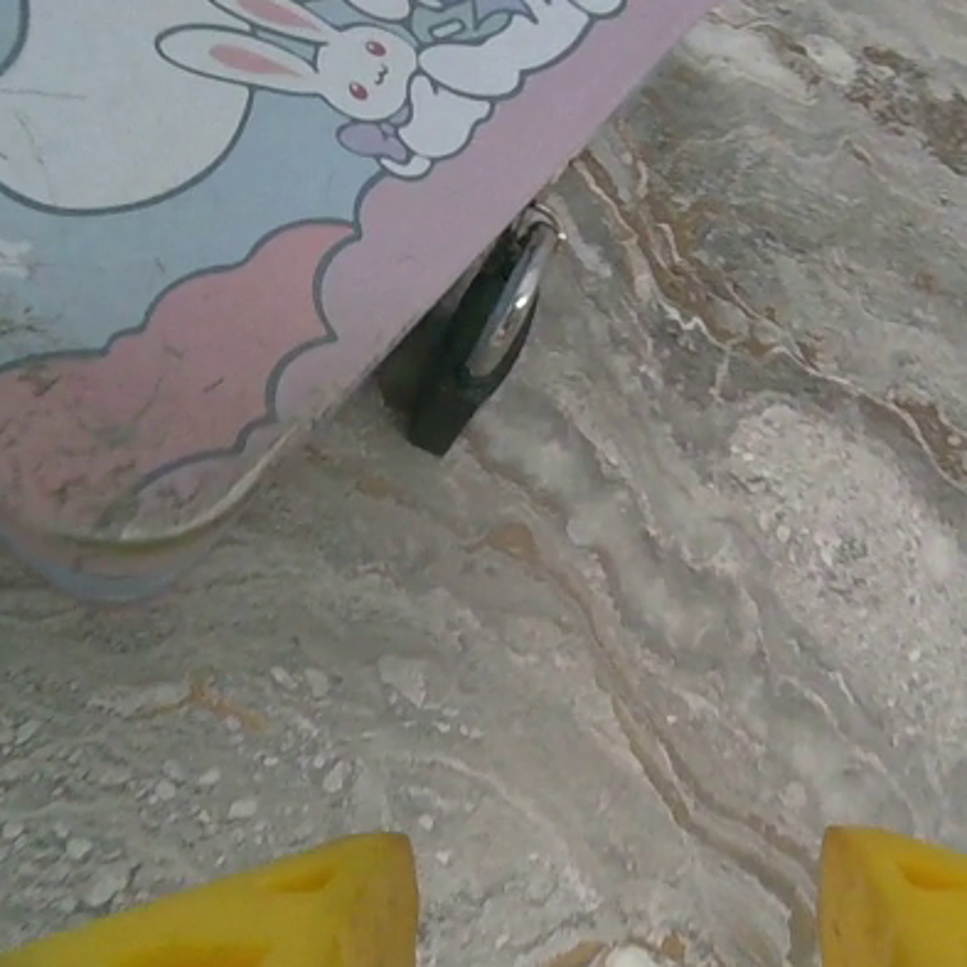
* **delta to the pastel cartoon tin at pixel (121, 200) (gripper frame):** left by 5.1 cm, up by 5.9 cm, forward by 3.4 cm
* **wrist-cam gripper alignment to the small dark padlock at pixel (478, 353):** left by 2.2 cm, up by 2.9 cm
* **remaining stroke from the jaw tips to the small dark padlock at pixel (478, 353):** 8.1 cm
